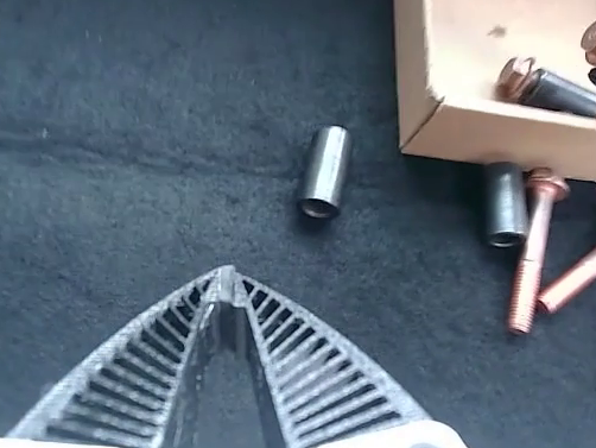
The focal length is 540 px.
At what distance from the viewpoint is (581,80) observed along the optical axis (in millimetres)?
292

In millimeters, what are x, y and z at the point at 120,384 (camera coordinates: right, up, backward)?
(-31, -28, -94)

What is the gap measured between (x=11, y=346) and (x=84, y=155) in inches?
2.98

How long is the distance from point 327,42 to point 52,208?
0.501ft

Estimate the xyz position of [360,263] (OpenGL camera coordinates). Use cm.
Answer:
(2.5, -1.6, -22.1)

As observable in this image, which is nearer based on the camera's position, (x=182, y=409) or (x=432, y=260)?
(x=182, y=409)

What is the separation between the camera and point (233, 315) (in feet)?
0.397

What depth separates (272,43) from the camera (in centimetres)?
25.8

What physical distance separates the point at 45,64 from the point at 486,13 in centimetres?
22.8

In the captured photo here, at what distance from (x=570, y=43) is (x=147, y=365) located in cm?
30.1

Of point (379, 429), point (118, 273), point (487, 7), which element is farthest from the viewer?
point (487, 7)

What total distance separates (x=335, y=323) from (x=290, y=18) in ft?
0.507

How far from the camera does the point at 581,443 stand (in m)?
0.211

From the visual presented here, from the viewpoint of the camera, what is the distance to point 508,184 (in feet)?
0.810

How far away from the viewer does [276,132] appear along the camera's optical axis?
0.778 ft

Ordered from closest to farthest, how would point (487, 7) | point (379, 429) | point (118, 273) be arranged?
point (379, 429) < point (118, 273) < point (487, 7)

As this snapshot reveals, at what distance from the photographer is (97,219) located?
0.200 m

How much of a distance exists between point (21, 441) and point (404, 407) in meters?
0.058

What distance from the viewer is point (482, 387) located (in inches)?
8.28

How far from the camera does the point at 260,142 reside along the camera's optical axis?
0.233m

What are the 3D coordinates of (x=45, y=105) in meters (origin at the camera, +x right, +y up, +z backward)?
(-0.102, 0.048, -0.214)

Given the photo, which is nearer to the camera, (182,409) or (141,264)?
(182,409)

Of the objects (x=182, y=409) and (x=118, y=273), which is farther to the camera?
(x=118, y=273)
